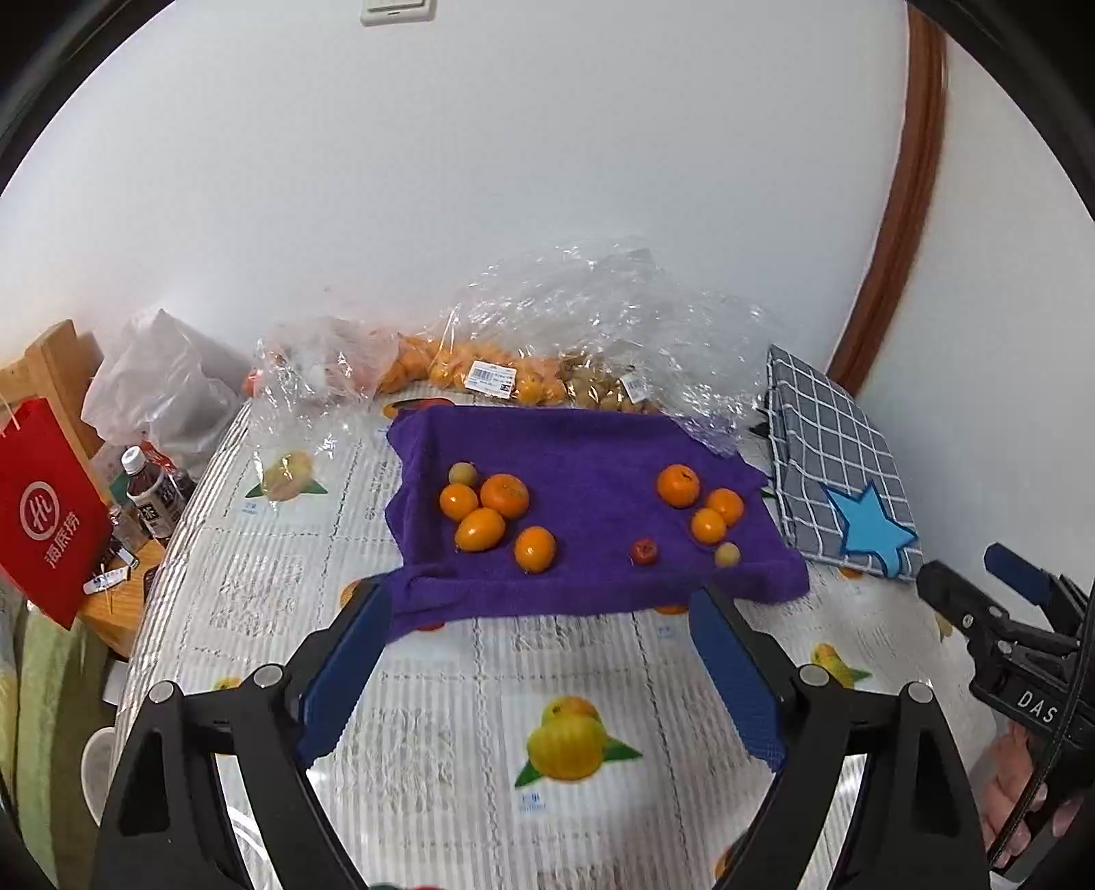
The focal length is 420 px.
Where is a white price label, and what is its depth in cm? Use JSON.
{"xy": [488, 378], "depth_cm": 49.2}
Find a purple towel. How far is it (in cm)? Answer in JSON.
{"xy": [590, 467], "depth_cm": 43.1}
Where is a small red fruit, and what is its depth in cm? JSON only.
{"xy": [644, 551], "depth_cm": 34.4}
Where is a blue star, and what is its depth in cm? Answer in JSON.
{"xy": [872, 532], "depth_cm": 39.0}
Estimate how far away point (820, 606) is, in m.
0.34
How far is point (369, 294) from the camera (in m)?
0.50
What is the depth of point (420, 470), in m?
0.35
